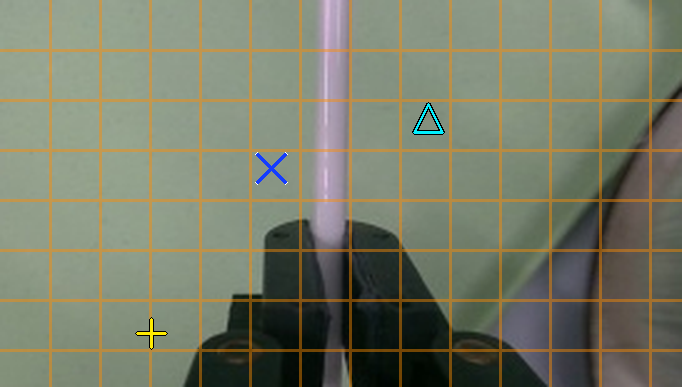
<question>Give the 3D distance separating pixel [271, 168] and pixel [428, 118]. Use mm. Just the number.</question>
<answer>49</answer>
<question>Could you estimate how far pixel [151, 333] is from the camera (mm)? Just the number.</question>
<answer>158</answer>
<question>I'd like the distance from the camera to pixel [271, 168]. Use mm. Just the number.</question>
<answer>165</answer>
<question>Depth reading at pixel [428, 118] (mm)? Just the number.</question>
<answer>168</answer>
